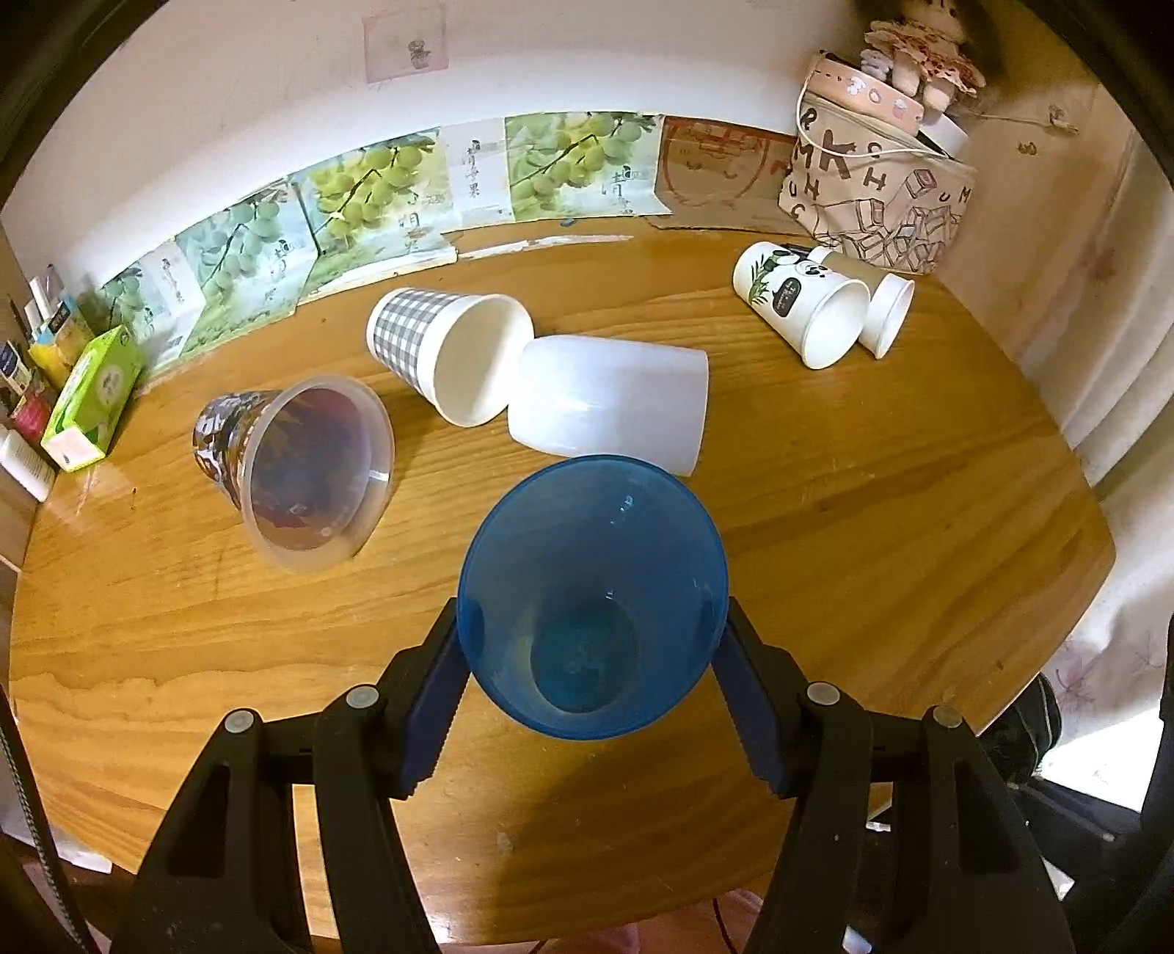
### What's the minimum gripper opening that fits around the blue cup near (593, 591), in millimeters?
61 millimeters

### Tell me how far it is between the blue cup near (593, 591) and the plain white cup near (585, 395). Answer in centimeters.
11.7 centimeters

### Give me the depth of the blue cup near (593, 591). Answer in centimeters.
9.6 centimeters

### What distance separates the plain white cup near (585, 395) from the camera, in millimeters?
195 millimeters

